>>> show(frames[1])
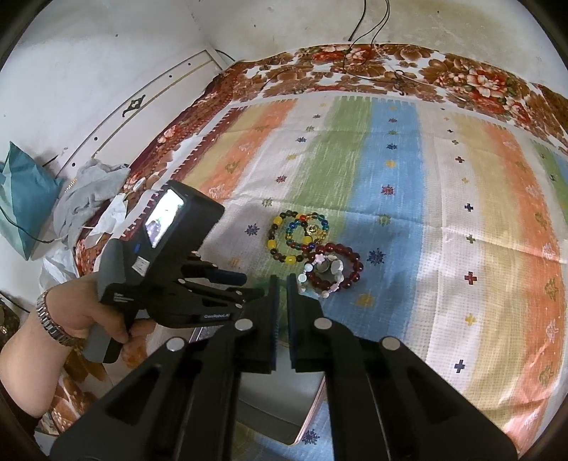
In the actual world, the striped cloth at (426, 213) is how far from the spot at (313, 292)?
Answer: 7.9 in
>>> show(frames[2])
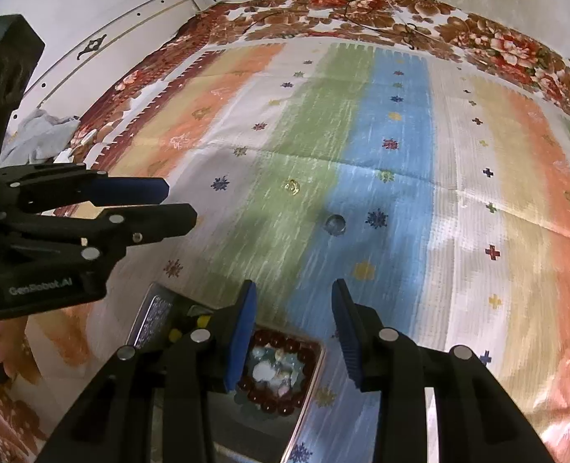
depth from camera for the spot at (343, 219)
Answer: 10.2 in
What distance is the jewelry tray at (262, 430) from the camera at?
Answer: 6.6 in
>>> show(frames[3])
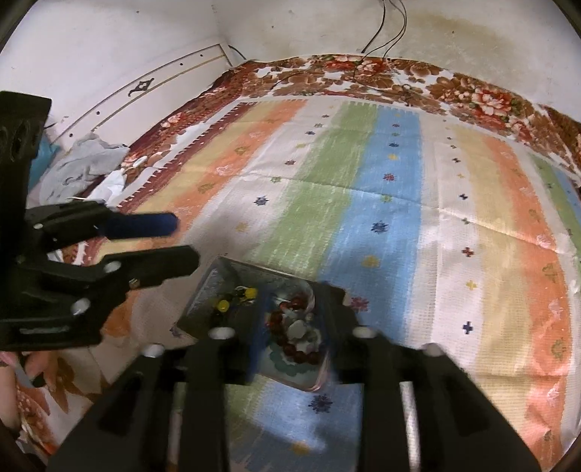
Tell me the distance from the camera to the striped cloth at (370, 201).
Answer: 13.4 in
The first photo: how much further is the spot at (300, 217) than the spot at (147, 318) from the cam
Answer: 7.7 in
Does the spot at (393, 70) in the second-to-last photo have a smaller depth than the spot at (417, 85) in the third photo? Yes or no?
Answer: yes
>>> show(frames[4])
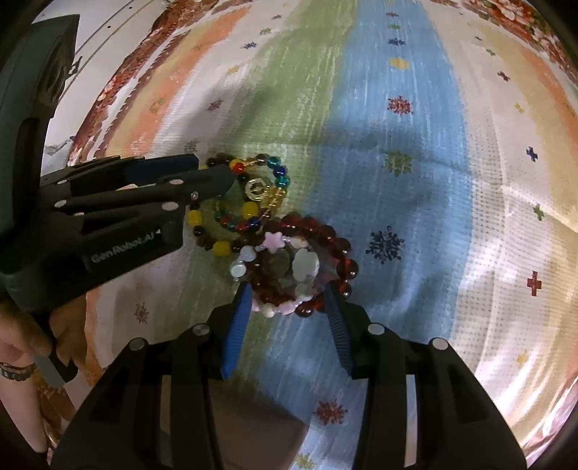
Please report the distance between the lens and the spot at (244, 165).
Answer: 6.6 in
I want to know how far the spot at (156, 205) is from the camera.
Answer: 3.0 in
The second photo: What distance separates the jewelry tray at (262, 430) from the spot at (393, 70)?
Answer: 23.0 in
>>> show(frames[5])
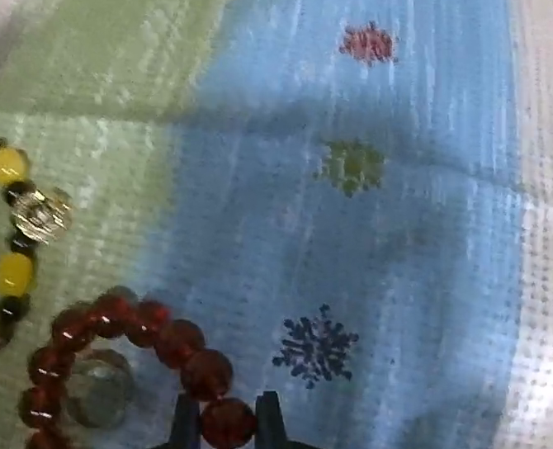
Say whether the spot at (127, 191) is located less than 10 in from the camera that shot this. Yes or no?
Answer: yes
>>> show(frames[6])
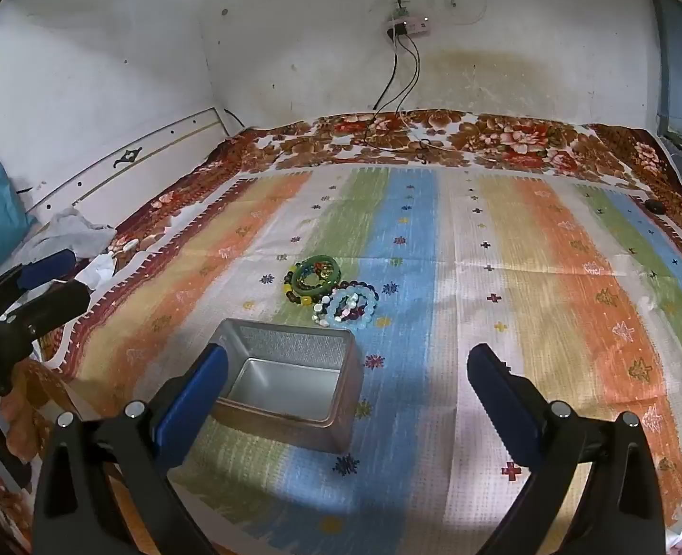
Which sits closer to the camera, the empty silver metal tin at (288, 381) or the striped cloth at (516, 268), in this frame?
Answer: the empty silver metal tin
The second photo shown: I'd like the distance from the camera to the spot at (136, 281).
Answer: 10.1 in
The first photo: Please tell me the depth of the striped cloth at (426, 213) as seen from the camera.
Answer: 10.6 in
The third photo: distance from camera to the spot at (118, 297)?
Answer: 3.0 in
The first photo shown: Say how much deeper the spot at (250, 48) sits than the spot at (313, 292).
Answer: 24.4 in
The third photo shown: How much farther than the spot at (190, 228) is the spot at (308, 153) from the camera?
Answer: 3.6 in
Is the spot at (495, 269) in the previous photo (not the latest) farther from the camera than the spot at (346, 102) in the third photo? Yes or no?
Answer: no
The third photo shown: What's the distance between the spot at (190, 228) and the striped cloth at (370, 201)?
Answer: 11.5 in
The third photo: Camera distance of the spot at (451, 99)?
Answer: 22.8 in
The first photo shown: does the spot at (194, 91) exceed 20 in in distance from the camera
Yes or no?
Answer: yes
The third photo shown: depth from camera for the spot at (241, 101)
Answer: 29.3 in
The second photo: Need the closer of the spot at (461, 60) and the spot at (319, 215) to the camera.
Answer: the spot at (319, 215)
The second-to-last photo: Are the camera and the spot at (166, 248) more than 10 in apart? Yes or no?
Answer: no
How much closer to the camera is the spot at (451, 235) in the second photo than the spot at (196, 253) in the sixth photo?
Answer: 12.9 in
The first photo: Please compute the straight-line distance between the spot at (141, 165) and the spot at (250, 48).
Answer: 34.3 in
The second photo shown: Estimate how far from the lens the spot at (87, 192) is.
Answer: 4.7 in
